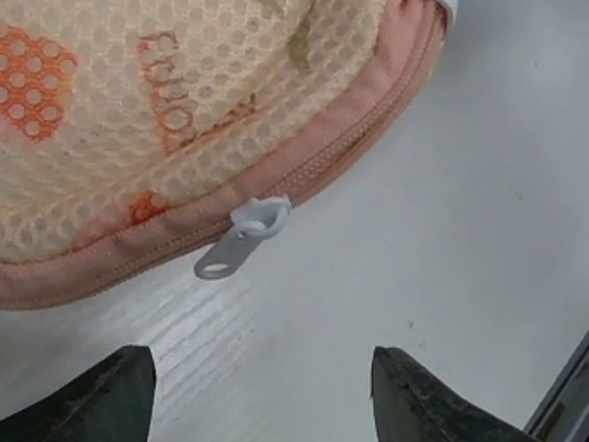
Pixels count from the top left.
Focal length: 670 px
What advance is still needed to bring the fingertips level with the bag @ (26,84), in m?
0.008 m.
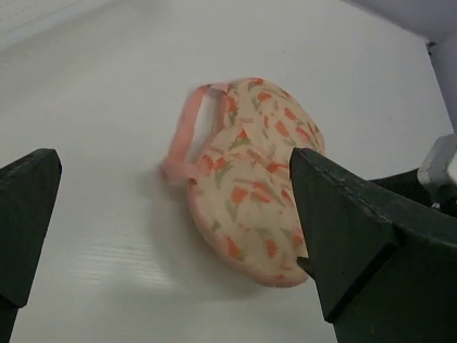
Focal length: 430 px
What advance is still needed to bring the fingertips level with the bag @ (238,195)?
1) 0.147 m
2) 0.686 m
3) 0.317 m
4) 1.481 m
1) 0.147 m
